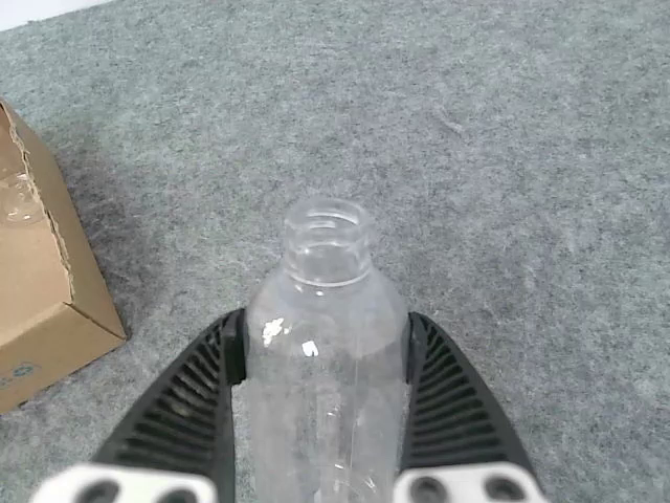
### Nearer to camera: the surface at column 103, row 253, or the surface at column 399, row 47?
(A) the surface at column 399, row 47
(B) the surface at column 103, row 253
B

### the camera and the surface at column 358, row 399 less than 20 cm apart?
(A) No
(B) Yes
B

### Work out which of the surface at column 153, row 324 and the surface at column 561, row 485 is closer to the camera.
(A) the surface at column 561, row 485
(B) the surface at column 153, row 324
A

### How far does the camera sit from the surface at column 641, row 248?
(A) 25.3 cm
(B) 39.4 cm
A

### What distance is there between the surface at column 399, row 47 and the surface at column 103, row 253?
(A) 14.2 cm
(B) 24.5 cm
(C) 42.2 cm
B

